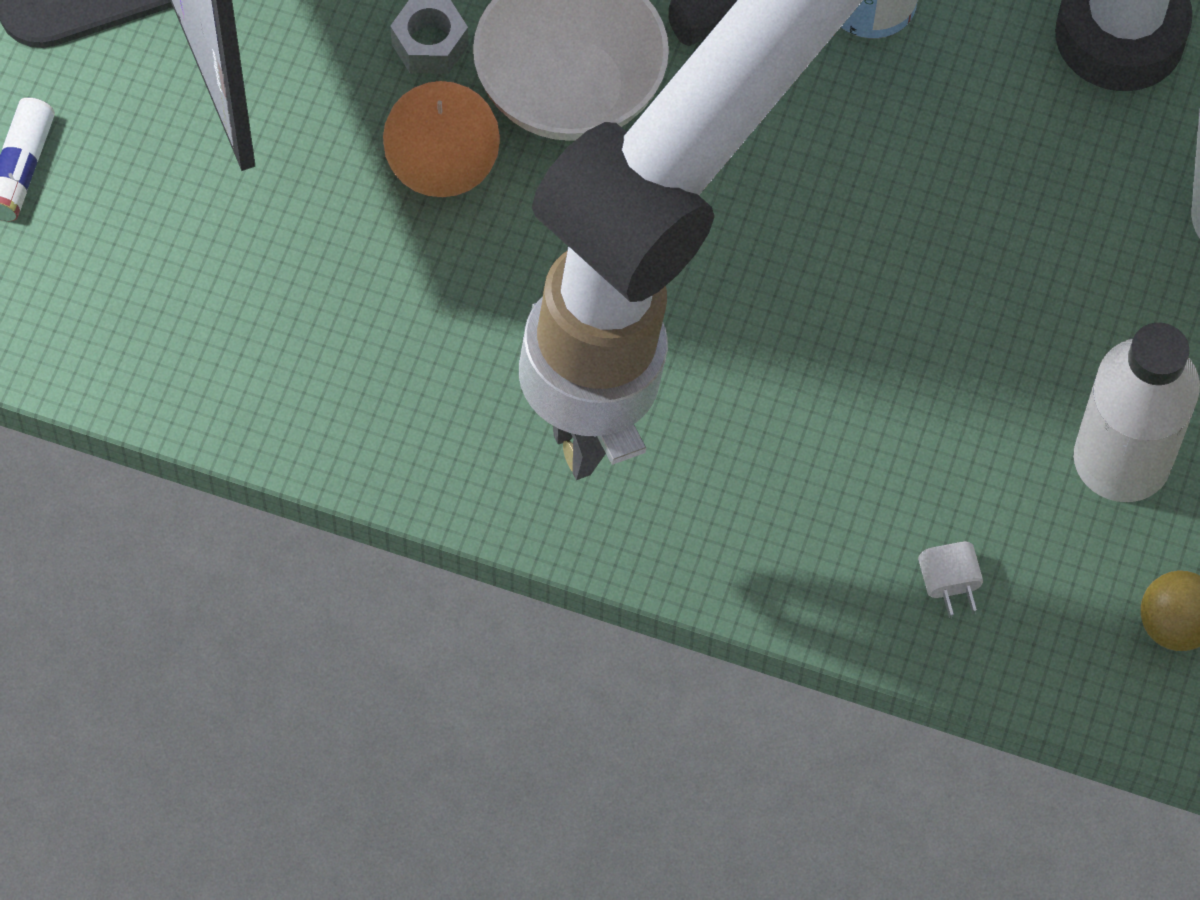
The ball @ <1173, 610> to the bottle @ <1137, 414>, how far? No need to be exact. 0.1 m
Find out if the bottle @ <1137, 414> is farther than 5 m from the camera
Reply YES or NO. NO
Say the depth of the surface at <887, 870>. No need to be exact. 2.7 m
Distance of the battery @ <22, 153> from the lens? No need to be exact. 2.0 m
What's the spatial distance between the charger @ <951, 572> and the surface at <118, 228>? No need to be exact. 0.5 m
